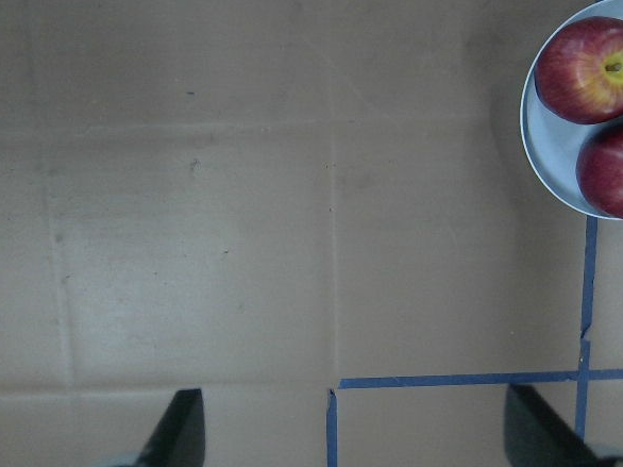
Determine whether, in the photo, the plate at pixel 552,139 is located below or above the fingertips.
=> above
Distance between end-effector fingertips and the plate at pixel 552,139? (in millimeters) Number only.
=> 345
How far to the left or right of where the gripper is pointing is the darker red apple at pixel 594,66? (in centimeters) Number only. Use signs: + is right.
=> +18.5
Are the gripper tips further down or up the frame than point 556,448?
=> up
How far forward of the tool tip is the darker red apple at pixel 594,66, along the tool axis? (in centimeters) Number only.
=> 20.8
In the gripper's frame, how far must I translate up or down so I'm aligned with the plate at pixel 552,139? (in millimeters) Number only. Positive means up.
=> +100
